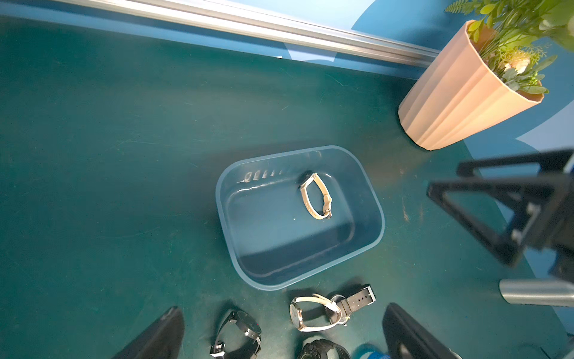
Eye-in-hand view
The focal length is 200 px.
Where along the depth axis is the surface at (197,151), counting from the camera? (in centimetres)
31.8
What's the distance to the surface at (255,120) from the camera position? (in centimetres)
37.2
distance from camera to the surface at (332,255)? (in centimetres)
32.0
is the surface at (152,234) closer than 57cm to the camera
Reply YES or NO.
YES
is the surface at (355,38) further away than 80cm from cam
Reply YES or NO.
NO
